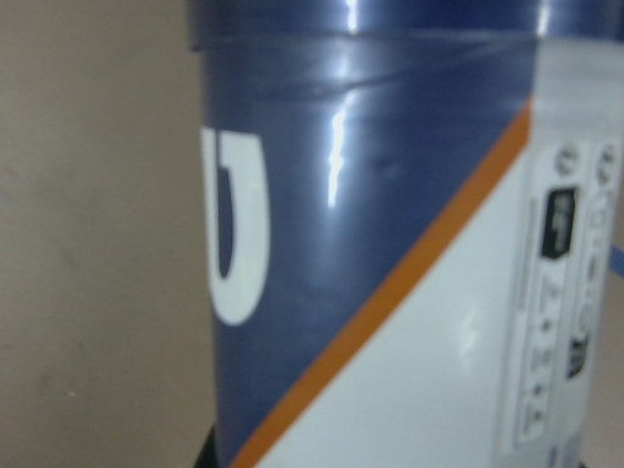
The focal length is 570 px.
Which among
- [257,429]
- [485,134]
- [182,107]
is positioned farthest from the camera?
[182,107]

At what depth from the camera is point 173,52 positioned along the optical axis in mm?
234

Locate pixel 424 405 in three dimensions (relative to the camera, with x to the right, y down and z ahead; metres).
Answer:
(0.017, 0.027, 0.088)

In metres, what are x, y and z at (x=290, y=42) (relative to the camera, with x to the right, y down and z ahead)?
(-0.003, -0.027, 0.080)

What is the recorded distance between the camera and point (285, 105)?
0.08m

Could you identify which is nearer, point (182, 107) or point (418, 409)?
point (418, 409)

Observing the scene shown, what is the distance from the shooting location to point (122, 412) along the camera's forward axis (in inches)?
10.05

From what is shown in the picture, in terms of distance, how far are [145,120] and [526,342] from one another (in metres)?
0.19

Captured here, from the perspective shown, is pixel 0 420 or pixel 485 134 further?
pixel 0 420

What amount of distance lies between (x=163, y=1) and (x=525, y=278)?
0.20m

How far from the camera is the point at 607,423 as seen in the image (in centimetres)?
26.4

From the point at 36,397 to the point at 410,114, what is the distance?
9.34 inches

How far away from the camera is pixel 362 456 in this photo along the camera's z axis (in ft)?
0.30

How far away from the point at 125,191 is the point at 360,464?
182 mm

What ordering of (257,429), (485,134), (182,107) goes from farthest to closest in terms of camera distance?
(182,107)
(257,429)
(485,134)

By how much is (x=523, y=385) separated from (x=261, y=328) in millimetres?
44

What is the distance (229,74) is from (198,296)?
0.17 m

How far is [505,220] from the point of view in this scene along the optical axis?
0.08 metres

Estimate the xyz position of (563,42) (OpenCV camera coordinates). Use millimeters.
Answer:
(35, -27, 78)

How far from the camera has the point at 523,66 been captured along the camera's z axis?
7.7cm

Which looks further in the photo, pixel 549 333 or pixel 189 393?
pixel 189 393

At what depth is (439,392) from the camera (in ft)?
0.29

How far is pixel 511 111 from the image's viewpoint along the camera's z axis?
7.8cm
